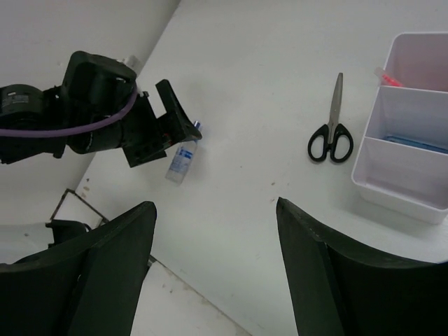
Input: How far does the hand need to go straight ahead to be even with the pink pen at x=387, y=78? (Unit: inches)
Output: 6.7
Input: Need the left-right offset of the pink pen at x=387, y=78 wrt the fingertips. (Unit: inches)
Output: 6.8 to the right
